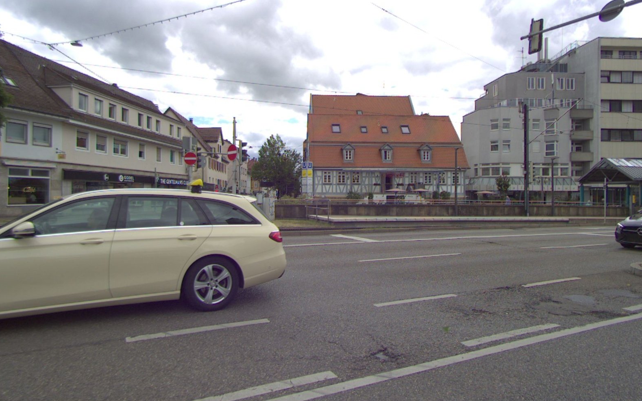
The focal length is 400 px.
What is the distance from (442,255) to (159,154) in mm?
38448

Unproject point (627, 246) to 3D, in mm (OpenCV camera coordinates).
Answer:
(8439, 1202, 11337)

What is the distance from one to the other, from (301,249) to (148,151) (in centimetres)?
3850

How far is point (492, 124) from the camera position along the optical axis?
59737mm

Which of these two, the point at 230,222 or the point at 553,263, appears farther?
the point at 553,263

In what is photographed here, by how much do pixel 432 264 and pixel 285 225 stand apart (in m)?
4.03

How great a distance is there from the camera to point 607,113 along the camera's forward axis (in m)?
55.3

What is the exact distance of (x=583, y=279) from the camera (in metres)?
7.06

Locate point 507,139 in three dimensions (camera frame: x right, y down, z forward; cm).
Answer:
(2549, -804, 5546)

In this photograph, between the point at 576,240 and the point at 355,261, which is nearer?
the point at 355,261

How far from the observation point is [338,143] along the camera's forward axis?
4697 centimetres

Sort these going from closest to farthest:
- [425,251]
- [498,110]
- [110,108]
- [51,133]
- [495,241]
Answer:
[425,251]
[495,241]
[51,133]
[110,108]
[498,110]

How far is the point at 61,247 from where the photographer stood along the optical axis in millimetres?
4156

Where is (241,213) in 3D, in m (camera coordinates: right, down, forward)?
(-1.06, 0.17, 5.30)

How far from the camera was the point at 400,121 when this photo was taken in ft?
165

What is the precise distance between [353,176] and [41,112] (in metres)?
30.1

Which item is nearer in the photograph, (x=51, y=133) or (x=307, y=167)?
(x=51, y=133)

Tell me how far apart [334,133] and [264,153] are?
16.4 m

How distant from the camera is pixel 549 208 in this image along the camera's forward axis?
29.4 metres

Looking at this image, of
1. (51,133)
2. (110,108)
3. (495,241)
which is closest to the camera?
(495,241)

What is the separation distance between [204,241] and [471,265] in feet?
18.1

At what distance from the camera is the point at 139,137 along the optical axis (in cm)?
3818

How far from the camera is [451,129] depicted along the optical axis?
50201 mm
